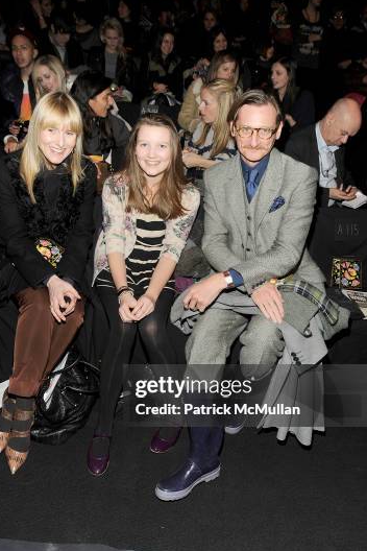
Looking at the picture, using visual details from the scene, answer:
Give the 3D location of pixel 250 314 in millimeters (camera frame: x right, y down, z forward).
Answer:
(295, 172, 2320)

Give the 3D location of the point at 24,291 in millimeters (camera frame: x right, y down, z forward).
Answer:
(-707, 72, 2328)

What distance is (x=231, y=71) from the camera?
168 inches

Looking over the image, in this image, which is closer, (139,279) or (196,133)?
(139,279)

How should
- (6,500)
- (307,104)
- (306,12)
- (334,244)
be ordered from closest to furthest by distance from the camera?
1. (6,500)
2. (334,244)
3. (307,104)
4. (306,12)

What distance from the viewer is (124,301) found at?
2260 mm

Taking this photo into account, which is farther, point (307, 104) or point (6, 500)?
point (307, 104)

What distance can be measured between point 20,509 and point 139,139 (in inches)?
63.5

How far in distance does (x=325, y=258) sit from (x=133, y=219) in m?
1.17

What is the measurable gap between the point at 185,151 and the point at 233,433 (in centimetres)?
180

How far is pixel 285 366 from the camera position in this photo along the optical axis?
2.21 meters

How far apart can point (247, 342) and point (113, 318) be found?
59 centimetres

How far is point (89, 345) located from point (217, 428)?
2.66 ft

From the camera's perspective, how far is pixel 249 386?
236cm

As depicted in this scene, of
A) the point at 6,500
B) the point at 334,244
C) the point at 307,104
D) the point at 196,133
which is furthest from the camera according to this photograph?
the point at 307,104

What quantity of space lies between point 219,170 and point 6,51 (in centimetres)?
456

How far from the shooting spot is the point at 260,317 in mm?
2242

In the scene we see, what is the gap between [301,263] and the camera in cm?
247

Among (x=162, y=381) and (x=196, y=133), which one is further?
(x=196, y=133)

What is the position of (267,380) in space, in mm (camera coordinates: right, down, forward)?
(375, 468, 2351)

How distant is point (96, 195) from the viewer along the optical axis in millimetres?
2848

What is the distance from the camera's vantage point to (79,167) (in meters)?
2.47

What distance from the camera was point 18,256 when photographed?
2.33 m
